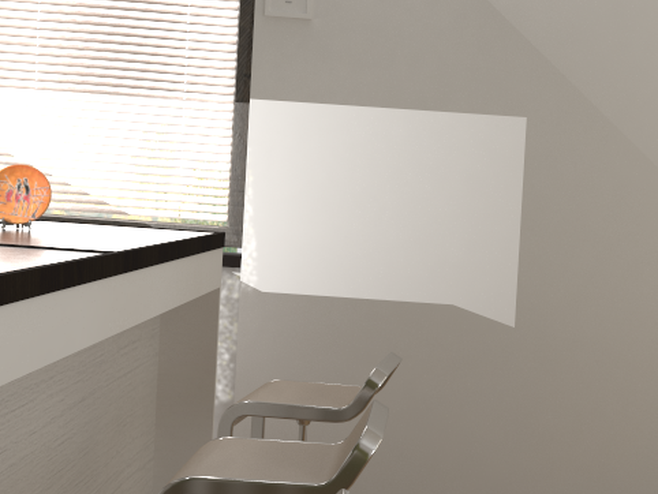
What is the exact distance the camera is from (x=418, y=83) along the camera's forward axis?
482cm

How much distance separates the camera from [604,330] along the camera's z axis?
15.8ft

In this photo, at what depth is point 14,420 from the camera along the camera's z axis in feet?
9.48

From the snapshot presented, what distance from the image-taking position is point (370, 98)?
15.9 ft

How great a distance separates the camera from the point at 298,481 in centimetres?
239

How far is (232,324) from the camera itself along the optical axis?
5.04 meters

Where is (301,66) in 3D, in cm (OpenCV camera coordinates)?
(-10, -71, 486)

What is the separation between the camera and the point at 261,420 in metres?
3.64

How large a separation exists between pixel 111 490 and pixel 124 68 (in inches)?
80.5

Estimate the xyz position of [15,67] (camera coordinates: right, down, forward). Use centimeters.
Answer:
(-129, -74, 526)

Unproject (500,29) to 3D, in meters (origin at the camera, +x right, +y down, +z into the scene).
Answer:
(0.68, -0.86, 4.79)

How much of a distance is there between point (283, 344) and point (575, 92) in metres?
1.54

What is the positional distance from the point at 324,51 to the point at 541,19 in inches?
34.0

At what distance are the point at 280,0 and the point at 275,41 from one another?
0.52 feet

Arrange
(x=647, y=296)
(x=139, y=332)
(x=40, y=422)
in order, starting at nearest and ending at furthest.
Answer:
(x=40, y=422) < (x=139, y=332) < (x=647, y=296)

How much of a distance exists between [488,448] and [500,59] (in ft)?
5.13

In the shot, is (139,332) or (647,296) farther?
(647,296)

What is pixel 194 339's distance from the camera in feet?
14.4

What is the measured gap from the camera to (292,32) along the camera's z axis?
15.9 feet

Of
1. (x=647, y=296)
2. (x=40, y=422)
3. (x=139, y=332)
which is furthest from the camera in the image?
(x=647, y=296)

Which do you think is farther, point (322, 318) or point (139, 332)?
point (322, 318)

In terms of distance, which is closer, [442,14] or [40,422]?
[40,422]

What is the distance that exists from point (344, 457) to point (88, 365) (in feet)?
4.22
